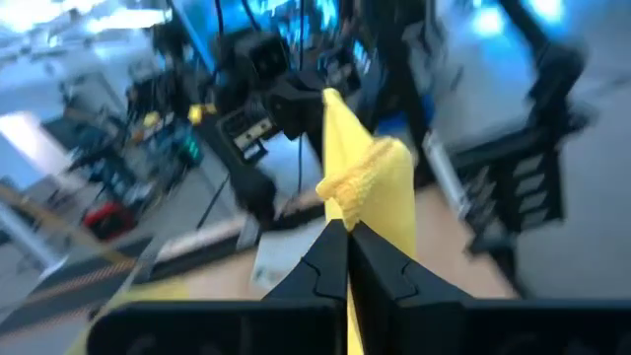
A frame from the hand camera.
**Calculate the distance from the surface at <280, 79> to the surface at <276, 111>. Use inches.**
1.9 inches

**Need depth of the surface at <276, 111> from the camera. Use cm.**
33.4 centimeters

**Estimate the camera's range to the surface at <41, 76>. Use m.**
4.003 meters

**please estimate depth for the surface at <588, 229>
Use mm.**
1342 millimeters

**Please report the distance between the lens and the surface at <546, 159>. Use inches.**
23.5 inches

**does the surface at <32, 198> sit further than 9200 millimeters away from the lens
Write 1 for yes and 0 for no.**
0

